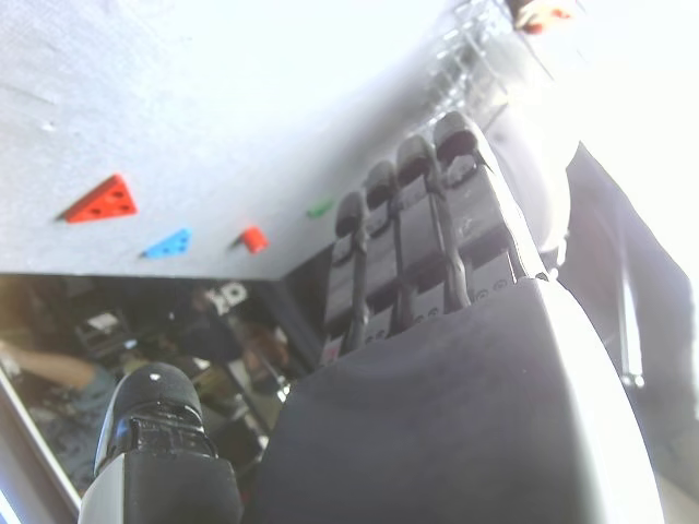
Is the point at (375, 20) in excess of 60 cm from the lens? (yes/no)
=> No
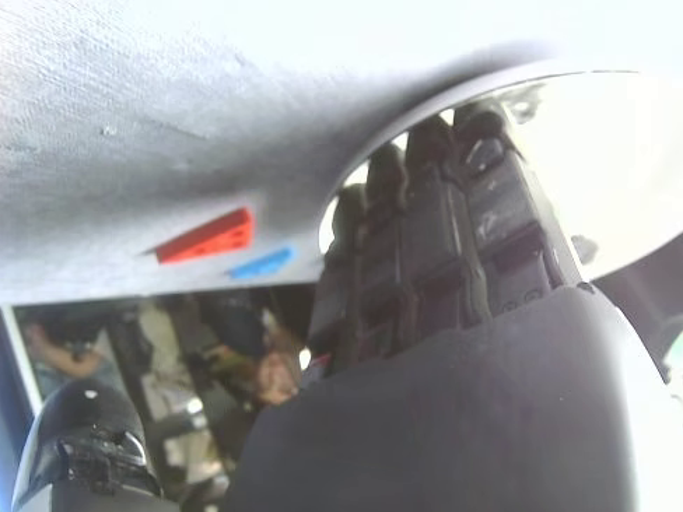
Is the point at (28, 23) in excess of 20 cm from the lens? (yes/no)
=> No
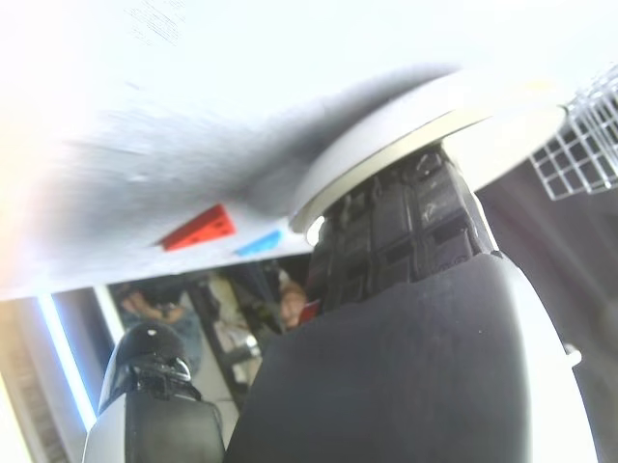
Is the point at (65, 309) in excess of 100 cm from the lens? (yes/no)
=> No
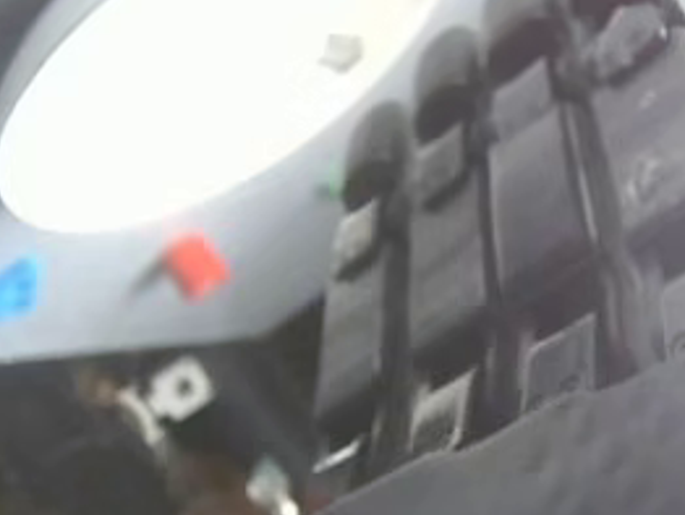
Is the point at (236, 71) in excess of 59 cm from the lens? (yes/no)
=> No
